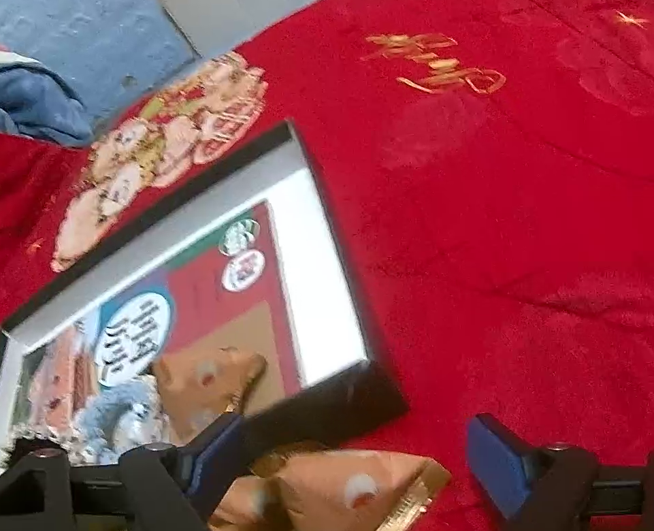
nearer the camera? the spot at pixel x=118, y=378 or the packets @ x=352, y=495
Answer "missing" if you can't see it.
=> the packets @ x=352, y=495
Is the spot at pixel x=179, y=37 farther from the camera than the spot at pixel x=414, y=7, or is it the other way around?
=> the spot at pixel x=179, y=37
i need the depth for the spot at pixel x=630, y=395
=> about 148 mm
